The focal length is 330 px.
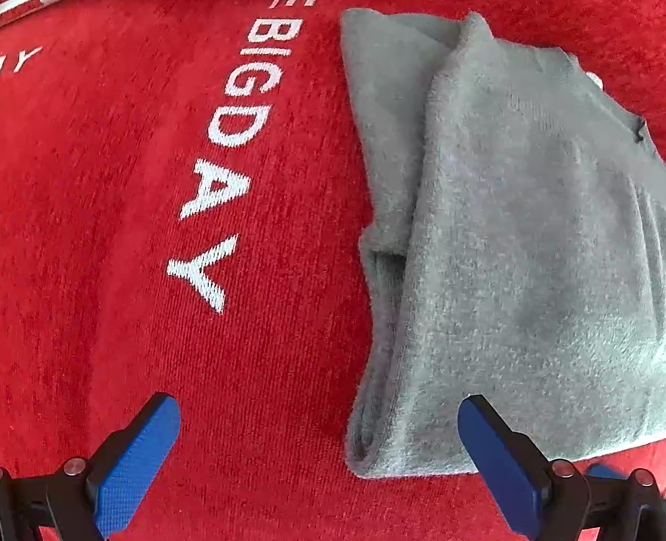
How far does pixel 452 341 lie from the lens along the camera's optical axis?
11.8 centimetres

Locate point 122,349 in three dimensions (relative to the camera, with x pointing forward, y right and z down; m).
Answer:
(0.125, -0.094, 0.034)

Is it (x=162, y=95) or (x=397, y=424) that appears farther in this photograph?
(x=162, y=95)

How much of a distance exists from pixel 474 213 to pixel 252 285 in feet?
0.318

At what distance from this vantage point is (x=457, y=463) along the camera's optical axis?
0.108m

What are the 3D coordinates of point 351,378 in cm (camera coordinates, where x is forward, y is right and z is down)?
(12.5, 0.7, 4.2)

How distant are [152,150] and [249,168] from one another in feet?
0.182

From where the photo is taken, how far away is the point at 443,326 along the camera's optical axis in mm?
118

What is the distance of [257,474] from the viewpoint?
11.6 centimetres

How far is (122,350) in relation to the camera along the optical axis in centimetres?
12.5

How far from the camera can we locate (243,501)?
0.372 feet

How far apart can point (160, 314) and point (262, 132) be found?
9.4 cm

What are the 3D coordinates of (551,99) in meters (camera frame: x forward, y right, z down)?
(0.159, 0.141, -0.112)

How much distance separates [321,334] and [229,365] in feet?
0.128

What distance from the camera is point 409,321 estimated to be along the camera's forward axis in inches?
4.49

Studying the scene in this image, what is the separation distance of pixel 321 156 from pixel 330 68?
2.19 inches

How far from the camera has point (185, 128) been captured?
143 mm

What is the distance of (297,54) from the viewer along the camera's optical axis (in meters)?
0.153

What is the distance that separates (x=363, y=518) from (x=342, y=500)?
0.045ft
